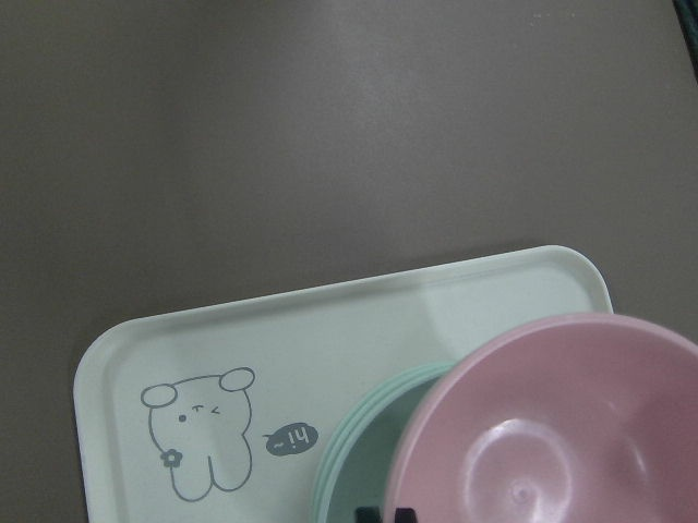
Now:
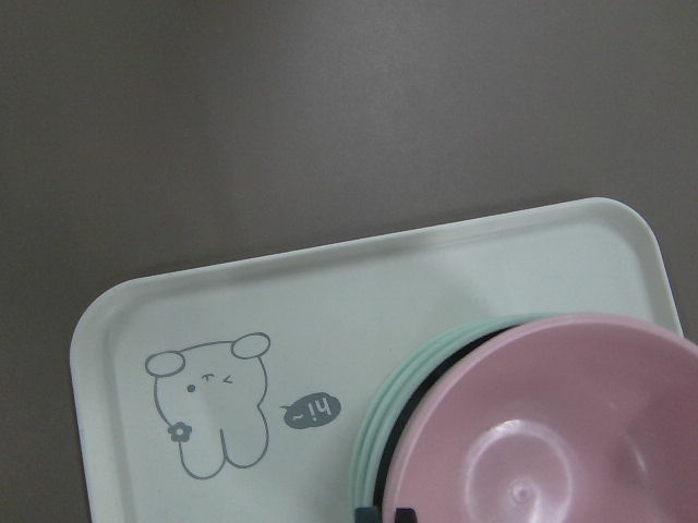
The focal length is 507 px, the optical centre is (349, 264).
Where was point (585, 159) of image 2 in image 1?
[542, 209]
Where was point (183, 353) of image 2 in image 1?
[176, 386]
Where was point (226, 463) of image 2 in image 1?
[213, 487]
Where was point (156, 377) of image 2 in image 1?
[151, 408]
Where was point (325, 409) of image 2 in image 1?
[304, 437]
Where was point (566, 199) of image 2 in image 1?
[525, 246]
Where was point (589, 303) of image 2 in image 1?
hidden
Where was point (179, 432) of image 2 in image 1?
[171, 458]
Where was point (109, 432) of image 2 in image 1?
[108, 458]
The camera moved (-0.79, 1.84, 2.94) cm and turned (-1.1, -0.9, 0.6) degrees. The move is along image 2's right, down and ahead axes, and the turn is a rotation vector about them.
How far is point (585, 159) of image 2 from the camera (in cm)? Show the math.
Same point in image 1: (542, 209)
Lens distortion: small
Corrected for the turn = (542, 209) rotated by (1.1, 0.9, -0.6) degrees = (551, 197)
Disparity in y = 197 − 159 = 38 px
Pixels from centre = 197 − 264 = -67 px
Depth = (focal length × move down − pixels from centre × move ahead) ÷ disparity = (507 × 1.84 − (-67) × 2.94) ÷ 38 = (932.88 − (-196.98)) ÷ 38 = 1129.86 ÷ 38 = 29.7 cm
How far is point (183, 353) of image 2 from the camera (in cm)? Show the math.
Same point in image 1: (176, 386)
Lens distortion: small
Corrected for the turn = (176, 386) rotated by (1.1, 0.9, -0.6) degrees = (187, 377)
Disparity in y = 377 − 353 = 24 px
Pixels from centre = 377 − 264 = 113 px
Depth = (focal length × move down − pixels from centre × move ahead) ÷ disparity = (507 × 1.84 − 113 × 2.94) ÷ 24 = (932.88 − 332.22) ÷ 24 = 600.66 ÷ 24 = 25.0 cm
